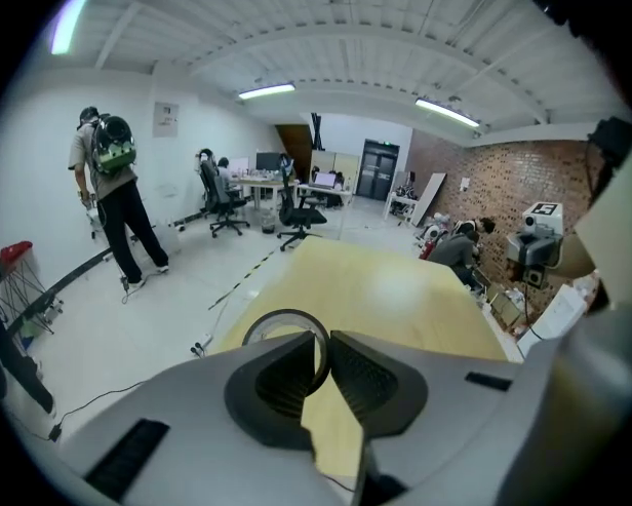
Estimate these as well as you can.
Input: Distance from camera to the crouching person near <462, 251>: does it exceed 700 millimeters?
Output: yes
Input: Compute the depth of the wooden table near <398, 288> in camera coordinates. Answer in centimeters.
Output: 40 centimeters
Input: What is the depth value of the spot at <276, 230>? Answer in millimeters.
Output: 2580 millimeters
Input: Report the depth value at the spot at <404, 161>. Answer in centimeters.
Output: 607 centimeters
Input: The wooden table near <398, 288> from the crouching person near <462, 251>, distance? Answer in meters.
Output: 1.75 meters
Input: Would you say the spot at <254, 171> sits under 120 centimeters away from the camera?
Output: no
